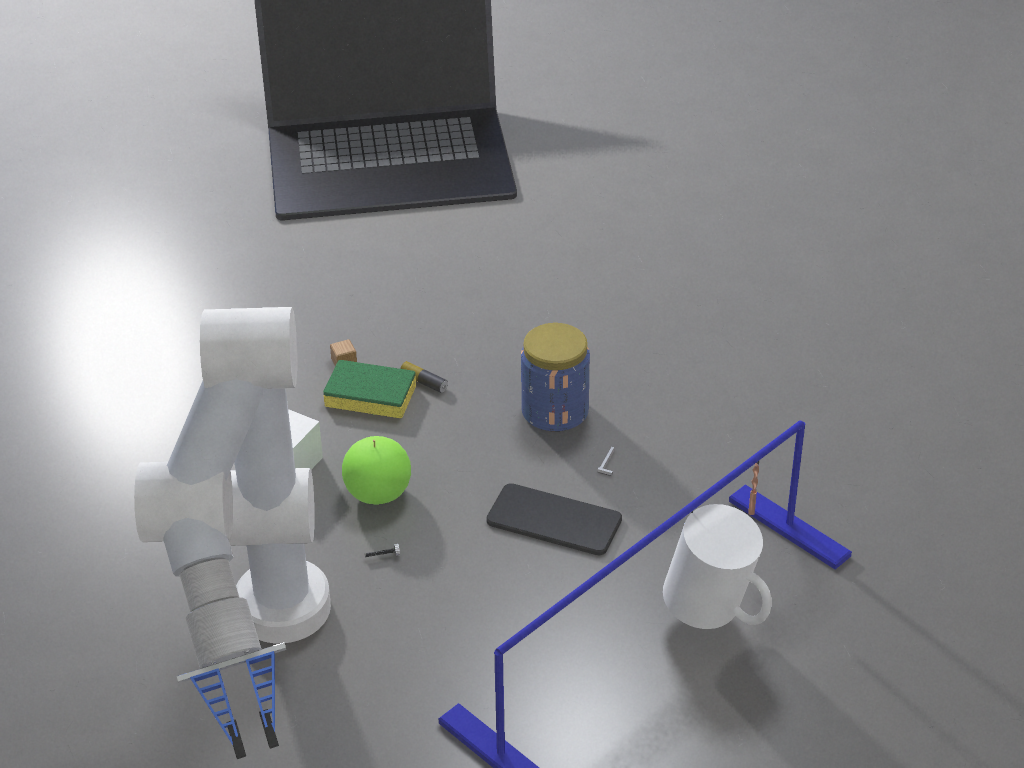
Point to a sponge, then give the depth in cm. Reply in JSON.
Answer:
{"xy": [369, 388], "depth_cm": 239.1}

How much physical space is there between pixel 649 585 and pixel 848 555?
235 millimetres

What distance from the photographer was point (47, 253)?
266.0cm

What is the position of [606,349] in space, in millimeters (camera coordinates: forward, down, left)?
(2485, -45, -124)

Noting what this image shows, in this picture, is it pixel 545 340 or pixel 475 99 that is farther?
pixel 475 99

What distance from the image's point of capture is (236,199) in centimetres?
275.4

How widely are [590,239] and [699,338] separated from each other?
0.26m

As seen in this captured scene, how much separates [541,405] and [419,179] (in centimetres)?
56.9

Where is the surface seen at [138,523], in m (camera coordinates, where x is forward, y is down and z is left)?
(1.884, 0.139, 0.372)

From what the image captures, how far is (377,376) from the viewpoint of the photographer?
2409 millimetres

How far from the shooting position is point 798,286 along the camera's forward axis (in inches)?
101.68

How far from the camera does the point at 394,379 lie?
240.4 cm

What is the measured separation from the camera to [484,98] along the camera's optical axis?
114.29 inches

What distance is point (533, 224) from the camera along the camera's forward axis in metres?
2.70

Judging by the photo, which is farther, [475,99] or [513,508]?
[475,99]

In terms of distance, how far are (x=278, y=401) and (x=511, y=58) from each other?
1.28 m

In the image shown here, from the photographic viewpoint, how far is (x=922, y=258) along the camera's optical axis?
8.621ft

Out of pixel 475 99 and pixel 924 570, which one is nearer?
pixel 924 570

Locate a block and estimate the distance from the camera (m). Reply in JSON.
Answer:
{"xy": [343, 351], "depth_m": 2.446}
